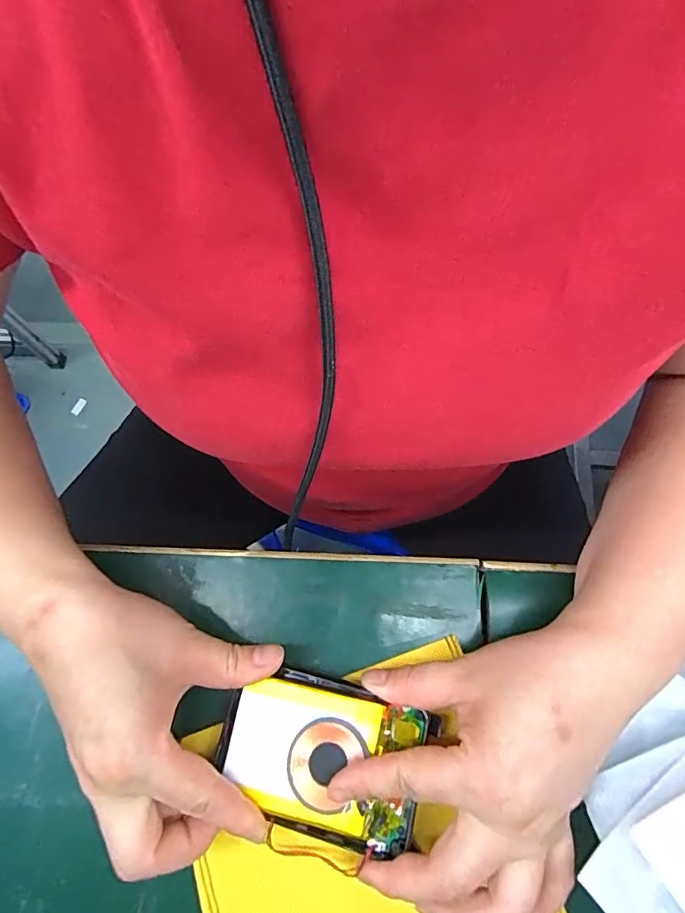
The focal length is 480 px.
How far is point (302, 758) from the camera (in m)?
0.247
